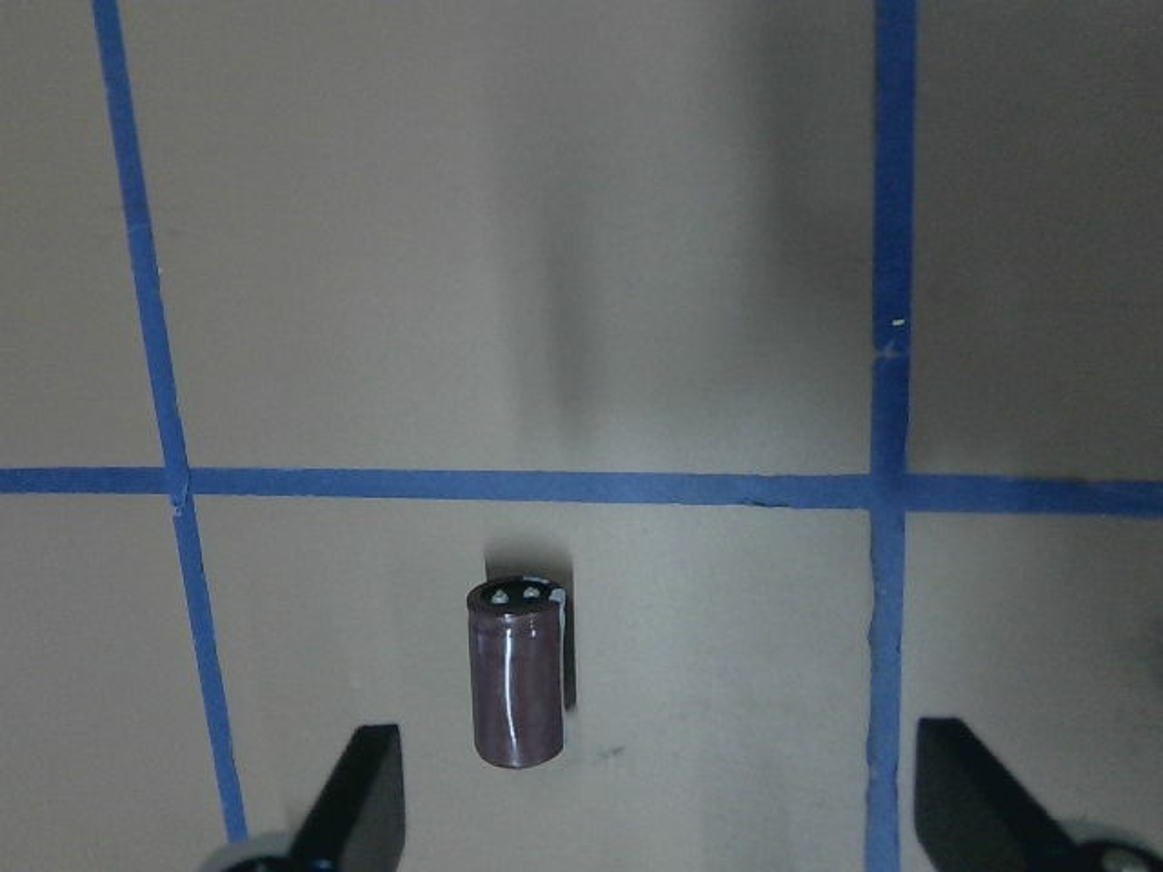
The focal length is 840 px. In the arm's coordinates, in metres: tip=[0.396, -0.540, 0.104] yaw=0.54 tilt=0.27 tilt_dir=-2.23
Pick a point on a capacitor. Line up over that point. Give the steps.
Capacitor: at (515, 609)
Spot straight below the gripper: (708, 567)
Error right in the picture ≈ -0.054 m
Error up in the picture ≈ -0.008 m
Picture right, in the arm's axes = (cos(yaw), sin(yaw)) = (cos(0.54), sin(0.54)) = (0.858, 0.514)
Picture up, in the arm's axes = (-sin(yaw), cos(yaw)) = (-0.514, 0.858)
Move = error right × picture right + error up × picture up = -0.054 × (0.858, 0.514) + (-0.008) × (-0.514, 0.858) = (-0.042, -0.035) m
Goal = tip + move = (0.396, -0.540) + (-0.042, -0.035) = (0.354, -0.575) m
Distance to move = √((-0.042)² + (-0.035)²) = 0.055 m
Lined up before moving (within 0.02 m)? 0.055 ≥ 0.02, so no
